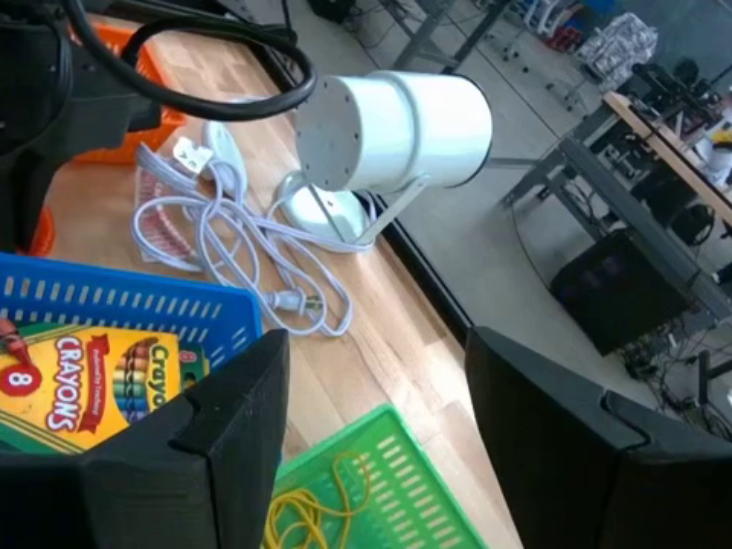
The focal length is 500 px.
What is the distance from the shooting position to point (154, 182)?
35.6 centimetres

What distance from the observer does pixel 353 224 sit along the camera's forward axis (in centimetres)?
50.4

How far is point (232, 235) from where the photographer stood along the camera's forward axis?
1.327ft

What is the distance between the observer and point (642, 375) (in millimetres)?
2750

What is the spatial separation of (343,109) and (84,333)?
237 millimetres

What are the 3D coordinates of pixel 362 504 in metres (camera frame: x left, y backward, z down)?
(0.003, -0.331, 0.152)

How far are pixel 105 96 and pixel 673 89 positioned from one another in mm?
3273

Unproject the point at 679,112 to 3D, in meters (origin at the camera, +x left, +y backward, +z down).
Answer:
(-1.681, -2.730, -0.873)

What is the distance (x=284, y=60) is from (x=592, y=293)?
2391 mm

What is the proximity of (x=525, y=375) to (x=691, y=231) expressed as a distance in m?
3.00

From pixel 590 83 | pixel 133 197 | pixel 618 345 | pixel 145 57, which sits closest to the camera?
pixel 133 197

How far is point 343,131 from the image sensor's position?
1.251 feet

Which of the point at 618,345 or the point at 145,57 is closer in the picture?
the point at 145,57

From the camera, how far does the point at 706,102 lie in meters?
2.79

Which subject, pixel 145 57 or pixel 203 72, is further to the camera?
pixel 203 72

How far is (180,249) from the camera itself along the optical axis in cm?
35.8

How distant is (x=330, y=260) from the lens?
0.47 m

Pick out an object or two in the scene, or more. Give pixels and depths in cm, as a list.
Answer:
- crayon box (63,383): 23.7 cm
